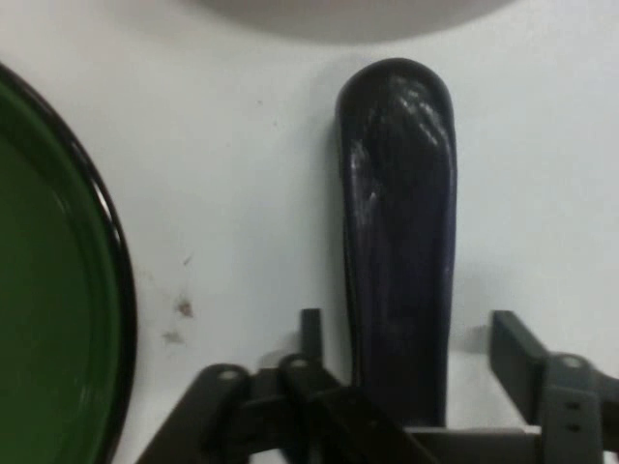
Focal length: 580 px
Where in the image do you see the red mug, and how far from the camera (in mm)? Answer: I can't answer that: there isn't a red mug in the photo.
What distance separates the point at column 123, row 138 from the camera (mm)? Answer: approx. 231mm
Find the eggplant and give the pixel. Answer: column 398, row 222
